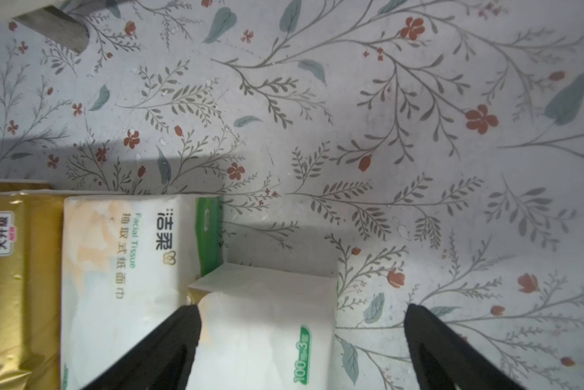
Is my end effector aligned on the white tissue pack at (268, 312) inside 2 inches? Reply YES or NO.
YES
Estimate the distance from the camera to the white tissue pack at (268, 312). Round it. Write numbers in words.
five inches
